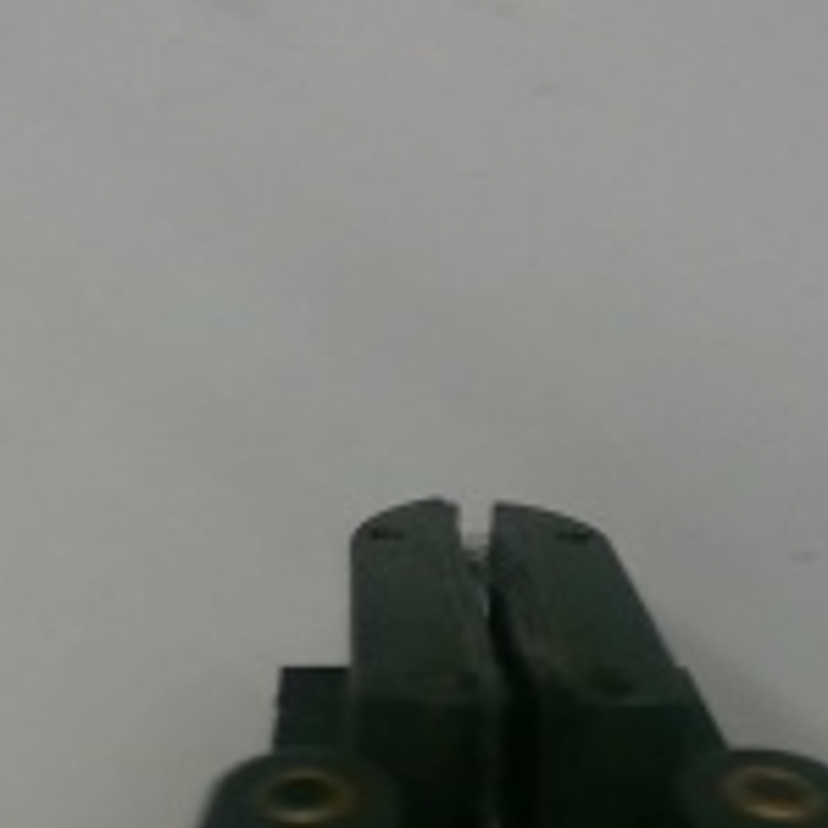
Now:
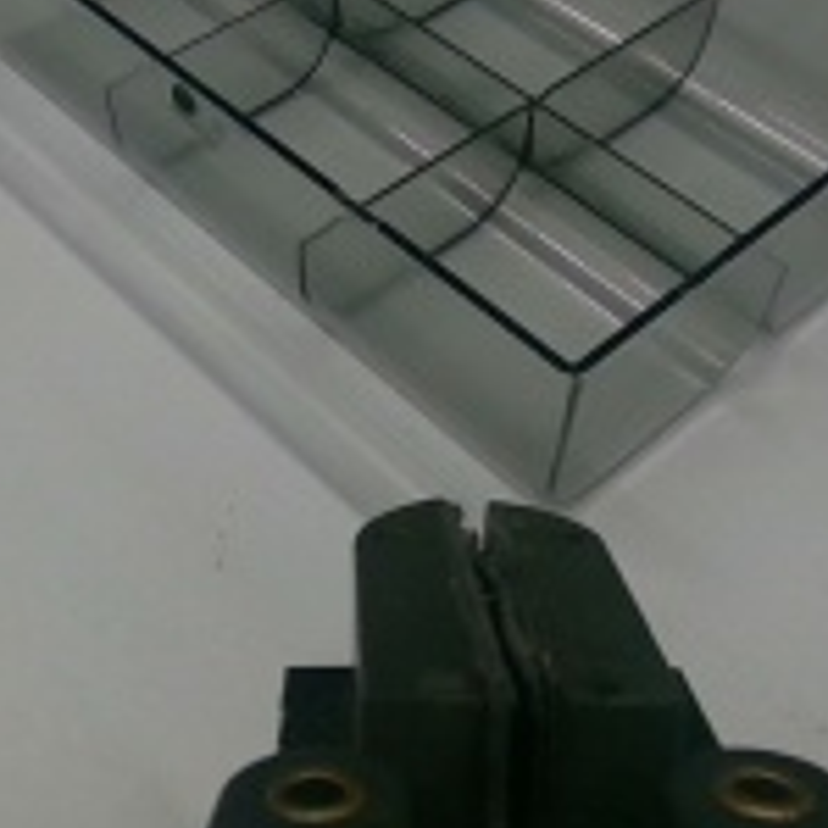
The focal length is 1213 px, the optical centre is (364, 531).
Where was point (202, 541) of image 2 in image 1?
out of view
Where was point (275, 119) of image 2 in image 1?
out of view
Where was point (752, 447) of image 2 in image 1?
out of view
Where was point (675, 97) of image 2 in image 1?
out of view
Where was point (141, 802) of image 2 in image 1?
out of view
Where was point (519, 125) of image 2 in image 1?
out of view
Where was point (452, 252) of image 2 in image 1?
out of view
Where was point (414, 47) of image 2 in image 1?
out of view
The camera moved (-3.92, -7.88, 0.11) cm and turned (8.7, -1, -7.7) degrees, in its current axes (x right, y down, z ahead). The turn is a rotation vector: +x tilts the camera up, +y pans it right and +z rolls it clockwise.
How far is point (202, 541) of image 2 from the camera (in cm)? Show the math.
In image 1: out of view, so can't triangulate
Estimated depth ≈ 20.9 cm
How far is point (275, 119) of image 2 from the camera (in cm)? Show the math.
In image 1: out of view, so can't triangulate
Estimated depth ≈ 26.9 cm
